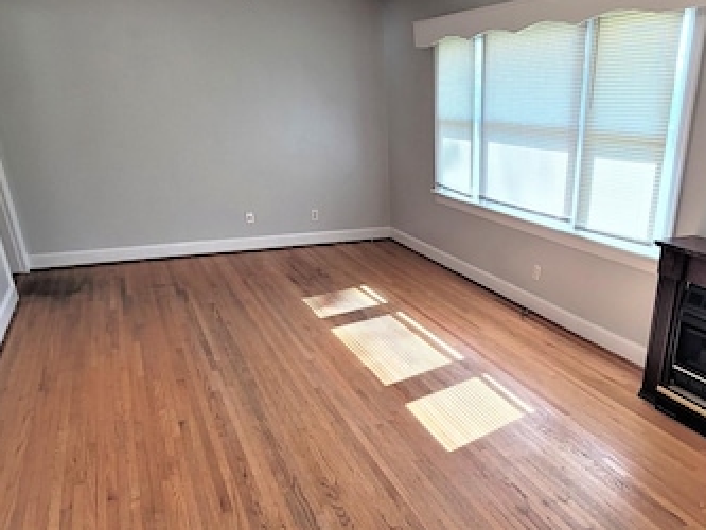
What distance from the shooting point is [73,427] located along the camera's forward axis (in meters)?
2.91

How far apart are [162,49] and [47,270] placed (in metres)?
2.14

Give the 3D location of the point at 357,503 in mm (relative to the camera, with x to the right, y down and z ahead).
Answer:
(22, 931, 2146)

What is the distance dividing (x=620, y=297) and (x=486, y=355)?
0.88 m

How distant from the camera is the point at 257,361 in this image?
11.5 ft

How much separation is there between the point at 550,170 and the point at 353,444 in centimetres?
236

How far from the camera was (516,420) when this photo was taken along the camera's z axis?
263cm

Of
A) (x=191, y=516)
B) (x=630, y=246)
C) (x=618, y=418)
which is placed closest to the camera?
(x=191, y=516)

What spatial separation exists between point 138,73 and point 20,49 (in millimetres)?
799

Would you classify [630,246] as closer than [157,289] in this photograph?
Yes

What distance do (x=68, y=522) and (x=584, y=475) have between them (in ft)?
6.50

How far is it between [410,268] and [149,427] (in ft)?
9.96

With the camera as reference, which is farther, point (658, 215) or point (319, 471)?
point (658, 215)

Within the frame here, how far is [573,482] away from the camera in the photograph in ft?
6.96

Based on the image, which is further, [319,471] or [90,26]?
[90,26]

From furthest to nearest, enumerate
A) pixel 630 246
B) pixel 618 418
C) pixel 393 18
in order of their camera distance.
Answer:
pixel 393 18 > pixel 630 246 > pixel 618 418

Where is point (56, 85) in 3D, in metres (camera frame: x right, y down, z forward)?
(-2.28, -1.36, 5.42)

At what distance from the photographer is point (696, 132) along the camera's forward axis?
105 inches

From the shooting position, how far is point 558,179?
148 inches

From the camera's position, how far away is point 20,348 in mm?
3932

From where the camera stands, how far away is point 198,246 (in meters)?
6.00

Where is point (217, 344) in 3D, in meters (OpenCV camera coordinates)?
(-0.82, 0.53, 3.81)

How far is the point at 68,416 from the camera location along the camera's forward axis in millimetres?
3024
